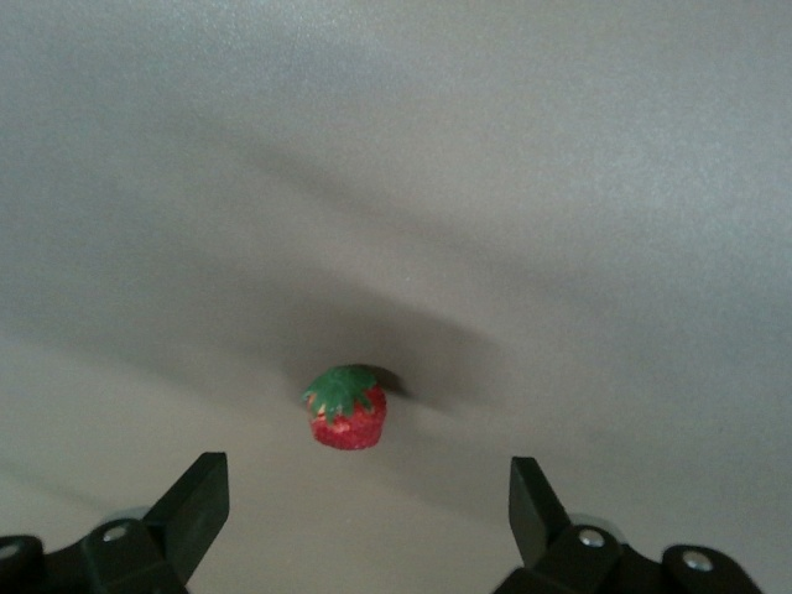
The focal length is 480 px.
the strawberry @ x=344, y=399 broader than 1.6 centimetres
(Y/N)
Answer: Y
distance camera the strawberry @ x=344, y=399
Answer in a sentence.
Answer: The strawberry @ x=344, y=399 is at a depth of 0.181 metres.
